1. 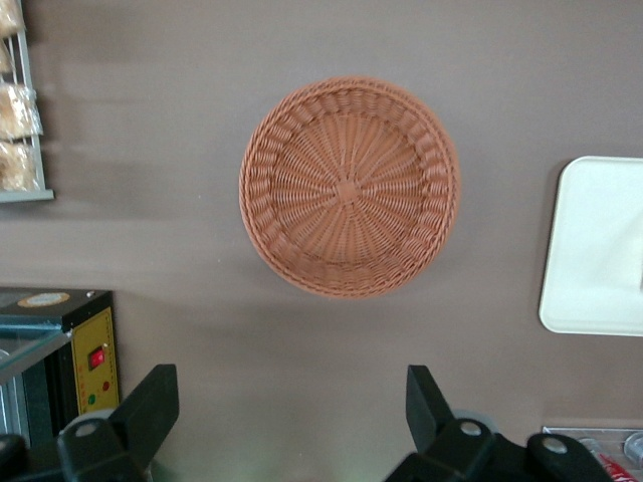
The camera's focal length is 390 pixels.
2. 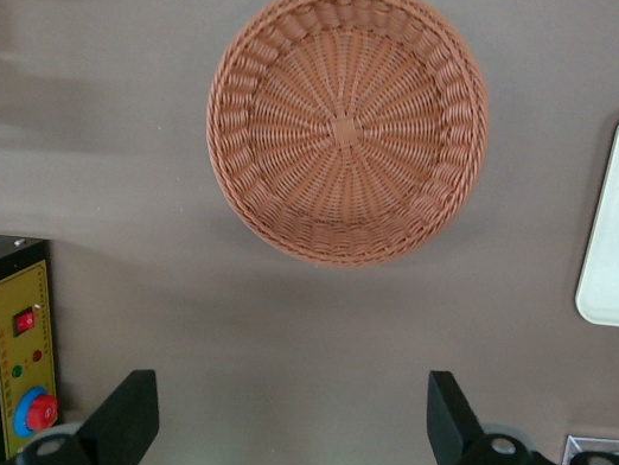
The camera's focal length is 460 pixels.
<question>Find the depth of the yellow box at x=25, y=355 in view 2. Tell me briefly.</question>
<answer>It's roughly 55.9cm from the lens.</answer>
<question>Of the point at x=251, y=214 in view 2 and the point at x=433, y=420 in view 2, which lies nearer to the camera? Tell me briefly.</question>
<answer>The point at x=433, y=420 in view 2 is the nearer one.</answer>
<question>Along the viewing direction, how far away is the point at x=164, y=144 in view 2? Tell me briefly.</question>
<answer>About 55.2cm from the camera.</answer>
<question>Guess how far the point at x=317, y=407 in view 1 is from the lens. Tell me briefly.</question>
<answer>The point at x=317, y=407 in view 1 sits about 63.6cm away.</answer>
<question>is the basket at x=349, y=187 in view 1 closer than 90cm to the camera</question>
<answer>Yes.</answer>
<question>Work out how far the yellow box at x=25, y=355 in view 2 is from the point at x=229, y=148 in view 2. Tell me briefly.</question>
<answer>34.8cm</answer>
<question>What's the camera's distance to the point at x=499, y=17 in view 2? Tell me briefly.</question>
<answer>48.7cm or so.</answer>
